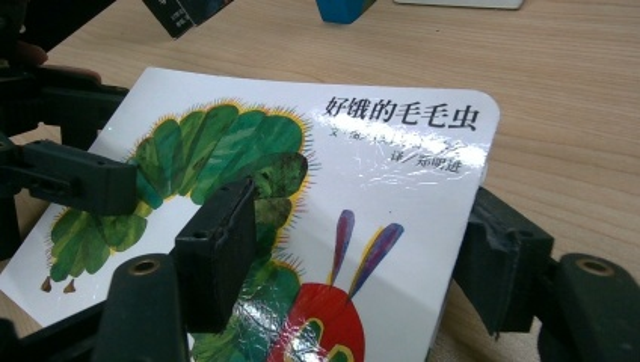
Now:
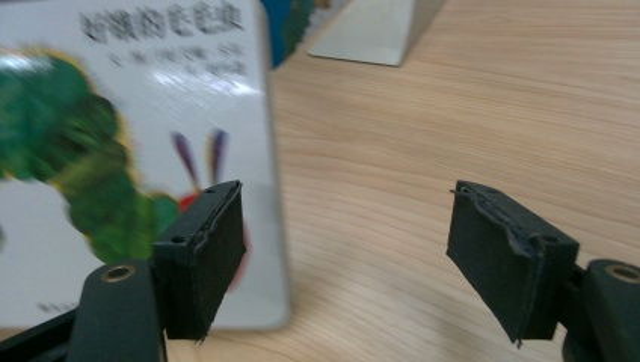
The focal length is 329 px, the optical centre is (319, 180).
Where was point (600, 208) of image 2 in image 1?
out of view
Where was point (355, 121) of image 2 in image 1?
[465, 78]
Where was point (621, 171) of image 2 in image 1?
out of view
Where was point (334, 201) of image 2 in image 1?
hidden
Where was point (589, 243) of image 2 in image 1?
out of view
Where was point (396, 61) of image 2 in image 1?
[513, 2]
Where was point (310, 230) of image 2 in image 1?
hidden
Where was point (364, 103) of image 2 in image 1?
[475, 56]
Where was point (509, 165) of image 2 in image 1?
out of view
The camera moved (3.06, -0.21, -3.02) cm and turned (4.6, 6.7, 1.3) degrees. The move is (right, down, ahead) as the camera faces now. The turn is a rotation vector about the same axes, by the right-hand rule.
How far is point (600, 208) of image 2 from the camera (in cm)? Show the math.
In image 1: out of view, so can't triangulate
Depth by eye ≈ 13.9 cm
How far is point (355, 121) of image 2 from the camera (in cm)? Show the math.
In image 1: (465, 78)
Lens distortion: small
Corrected for the turn = (465, 78) rotated by (-4.6, -6.7, -1.3) degrees = (417, 107)
Parallax in x = 417 - 355 = 62 px
Pixels from centre = 417 - 319 = 98 px
Depth = (focal length × move right - pixels from centre × move ahead) / parallax = (329 × 3.06 - 98 × (-3.02)) / 62 = (1006.74 - (-295.96)) / 62 = 1302.7 / 62 = 21.0 cm
